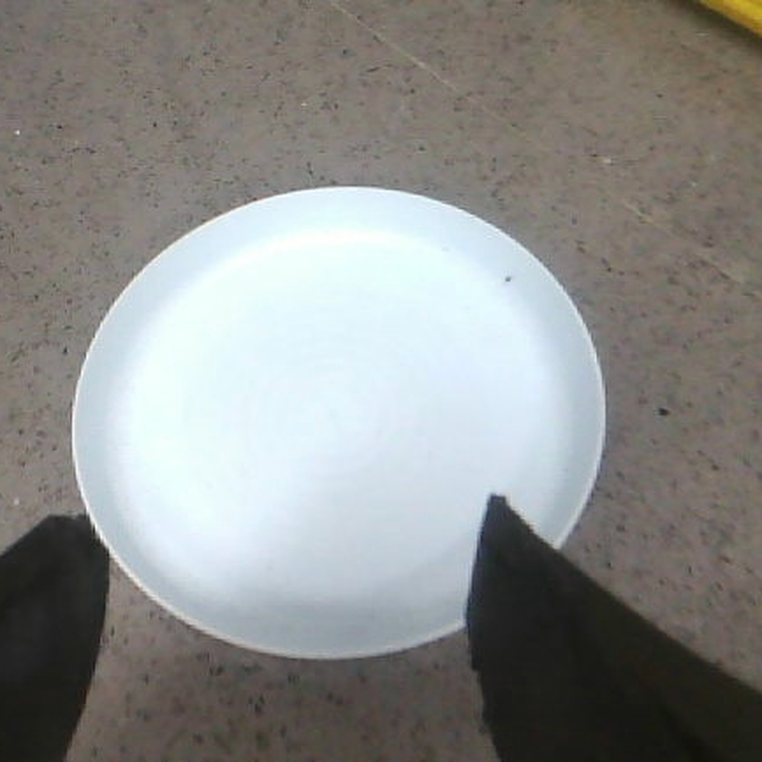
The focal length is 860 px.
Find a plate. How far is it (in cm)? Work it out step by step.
Position in the image: (312, 388)
Edges: (137, 585), (530, 254)
Apparent size = sqrt((530 - 137)^2 + (585 - 254)^2) = 514 px
True size ≈ 18.3 cm
Depth = focal length * true size / apparent size = 860 * 18.3 / 514 = 30.6 cm
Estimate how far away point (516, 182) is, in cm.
36.2
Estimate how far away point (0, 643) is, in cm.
8.8
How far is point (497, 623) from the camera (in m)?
0.109
